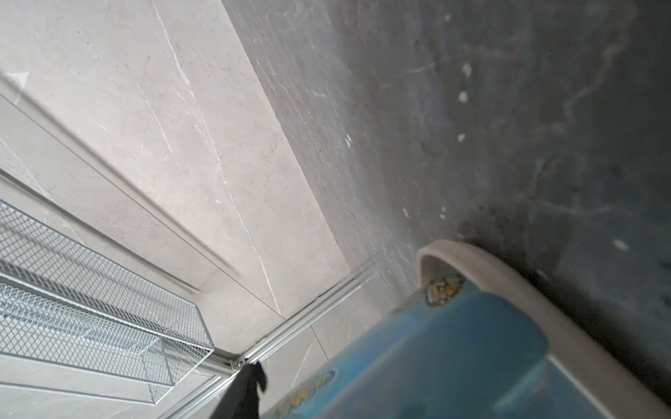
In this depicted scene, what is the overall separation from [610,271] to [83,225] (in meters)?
0.502

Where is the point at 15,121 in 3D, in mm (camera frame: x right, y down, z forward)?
(-322, -83, 277)

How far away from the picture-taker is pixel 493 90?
0.072 meters

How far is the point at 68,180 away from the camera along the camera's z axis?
1.101ft

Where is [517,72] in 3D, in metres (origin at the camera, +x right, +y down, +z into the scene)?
(0.037, -0.026, 0.065)

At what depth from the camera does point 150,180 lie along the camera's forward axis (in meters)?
0.390

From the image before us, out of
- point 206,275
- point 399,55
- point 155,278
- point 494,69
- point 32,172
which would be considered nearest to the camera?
point 494,69

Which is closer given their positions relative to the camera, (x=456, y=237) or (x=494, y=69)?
(x=494, y=69)

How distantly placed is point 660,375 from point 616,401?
0.013 meters

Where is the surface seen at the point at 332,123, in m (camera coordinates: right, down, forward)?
(-0.003, -0.052, 0.194)

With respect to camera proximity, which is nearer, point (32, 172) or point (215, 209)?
point (32, 172)

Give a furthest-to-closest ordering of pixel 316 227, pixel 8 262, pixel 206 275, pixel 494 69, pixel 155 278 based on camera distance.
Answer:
pixel 316 227, pixel 206 275, pixel 155 278, pixel 8 262, pixel 494 69

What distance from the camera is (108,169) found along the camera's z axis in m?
0.353

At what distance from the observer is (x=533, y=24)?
0.056 m

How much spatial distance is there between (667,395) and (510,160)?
64mm

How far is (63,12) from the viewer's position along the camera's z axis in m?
0.251

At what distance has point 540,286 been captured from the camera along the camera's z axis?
0.329 ft

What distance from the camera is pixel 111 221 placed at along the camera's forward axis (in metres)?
0.395

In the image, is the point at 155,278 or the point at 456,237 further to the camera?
the point at 155,278

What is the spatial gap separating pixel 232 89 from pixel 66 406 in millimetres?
680

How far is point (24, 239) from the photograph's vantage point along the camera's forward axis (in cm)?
34.7

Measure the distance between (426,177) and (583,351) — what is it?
0.223ft

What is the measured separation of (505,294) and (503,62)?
0.062 meters
